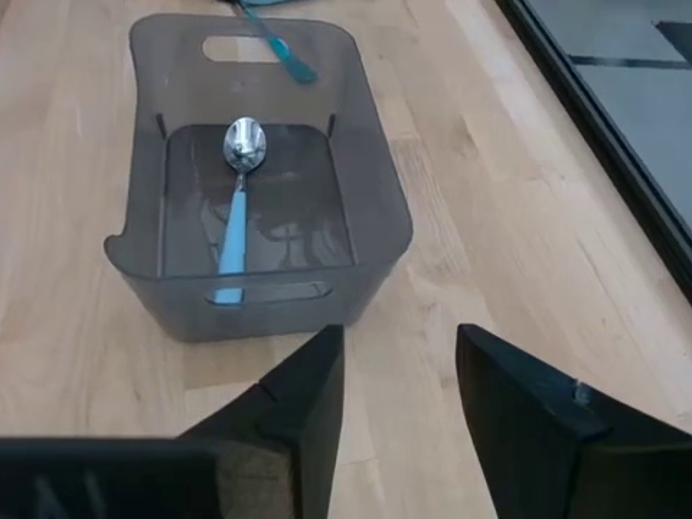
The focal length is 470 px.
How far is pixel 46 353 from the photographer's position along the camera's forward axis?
0.809ft

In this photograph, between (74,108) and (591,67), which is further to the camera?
(591,67)

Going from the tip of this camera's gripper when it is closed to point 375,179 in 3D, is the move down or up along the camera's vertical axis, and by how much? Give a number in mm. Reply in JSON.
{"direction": "up", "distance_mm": 64}

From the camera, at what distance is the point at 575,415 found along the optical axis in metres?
0.063

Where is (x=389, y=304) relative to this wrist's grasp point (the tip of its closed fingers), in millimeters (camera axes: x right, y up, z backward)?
(15, -9, -186)

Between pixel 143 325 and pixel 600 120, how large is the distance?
403 mm

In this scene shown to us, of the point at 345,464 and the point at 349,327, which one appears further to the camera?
the point at 349,327

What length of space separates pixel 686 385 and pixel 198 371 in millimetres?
302

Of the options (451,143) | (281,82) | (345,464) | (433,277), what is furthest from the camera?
(451,143)

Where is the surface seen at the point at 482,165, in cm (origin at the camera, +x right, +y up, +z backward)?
(11.1, 7.7, -37.9)

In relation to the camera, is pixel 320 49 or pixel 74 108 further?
pixel 74 108

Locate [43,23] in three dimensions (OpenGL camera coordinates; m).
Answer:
(-0.252, 0.197, -0.392)

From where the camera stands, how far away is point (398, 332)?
28.5 cm

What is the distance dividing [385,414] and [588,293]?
17.4 cm

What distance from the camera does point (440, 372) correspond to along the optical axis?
0.274 meters

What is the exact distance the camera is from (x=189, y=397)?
0.806 ft

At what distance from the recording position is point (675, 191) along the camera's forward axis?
1.766 meters

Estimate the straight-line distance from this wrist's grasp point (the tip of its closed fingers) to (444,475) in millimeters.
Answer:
168

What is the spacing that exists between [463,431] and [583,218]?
205 millimetres

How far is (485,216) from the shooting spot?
348 mm

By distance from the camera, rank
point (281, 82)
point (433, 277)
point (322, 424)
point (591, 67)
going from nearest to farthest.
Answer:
point (322, 424)
point (433, 277)
point (281, 82)
point (591, 67)

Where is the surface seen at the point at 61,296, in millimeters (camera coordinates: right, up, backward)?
(-161, -21, -265)

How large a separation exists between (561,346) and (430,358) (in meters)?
0.089

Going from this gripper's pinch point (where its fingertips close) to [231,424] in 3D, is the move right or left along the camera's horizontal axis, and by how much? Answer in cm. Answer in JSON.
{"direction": "left", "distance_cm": 2.8}

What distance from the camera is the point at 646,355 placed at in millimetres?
300

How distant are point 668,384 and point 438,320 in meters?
0.153

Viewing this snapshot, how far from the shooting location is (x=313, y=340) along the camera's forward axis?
0.310 feet
